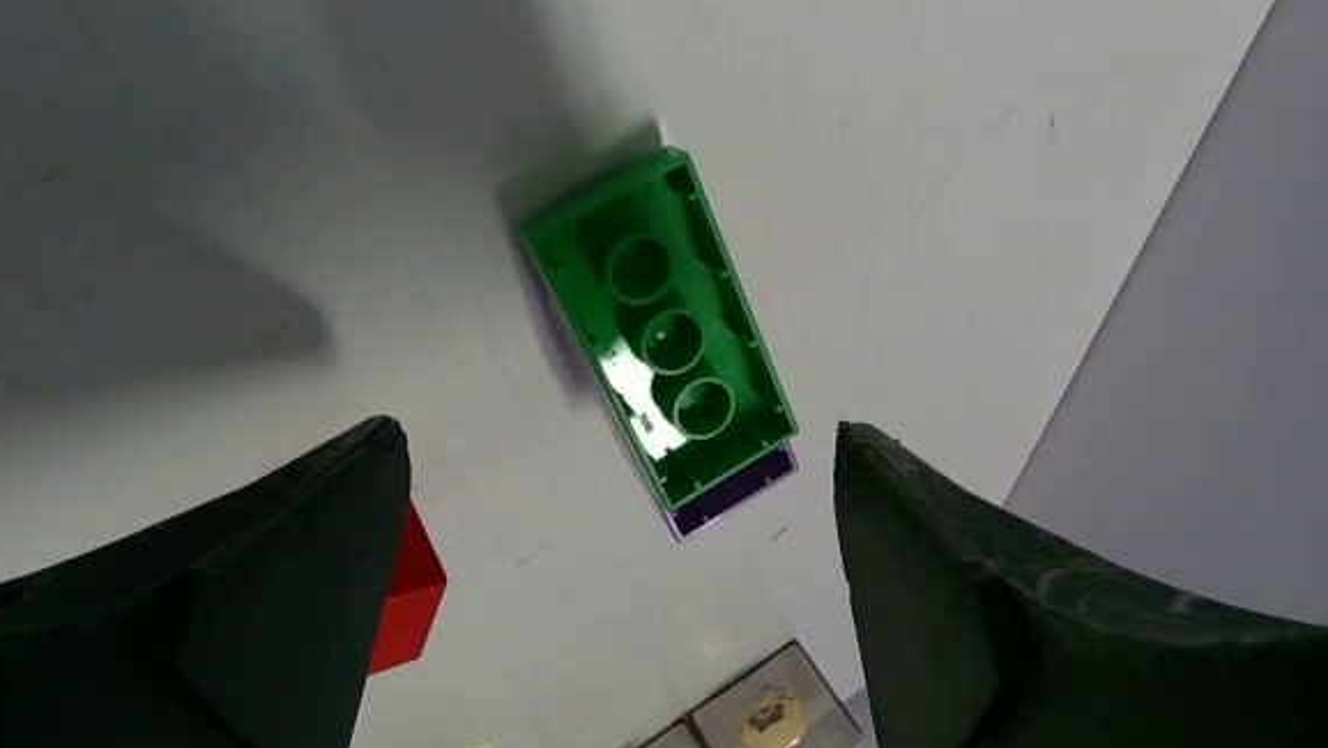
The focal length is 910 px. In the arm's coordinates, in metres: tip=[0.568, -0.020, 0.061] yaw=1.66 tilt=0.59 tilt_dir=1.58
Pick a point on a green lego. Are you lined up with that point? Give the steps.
Green lego: pixel (629, 254)
Where the gripper would land: (503, 283)
Offset right in the picture ~ 0.018 m
Offset up in the picture ~ 0.011 m
Picture right, in the arm's axes = (cos(yaw), sin(yaw)) = (cos(1.66), sin(1.66)) = (-0.089, 0.996)
Picture up, in the arm's axes = (-sin(yaw), cos(yaw)) = (-0.996, -0.089)
Move = offset right * picture right + offset up * picture up = 0.018 * (-0.089, 0.996) + 0.011 * (-0.996, -0.089) = (-0.013, 0.017) m
New position = tip + move = (0.568, -0.020) + (-0.013, 0.017) = (0.555, -0.003) m
Distance to move = sqrt((-0.013)**2 + 0.017**2) = 0.021 m
Lined up (within 0.02 m)? 0.021 >= 0.02, so no
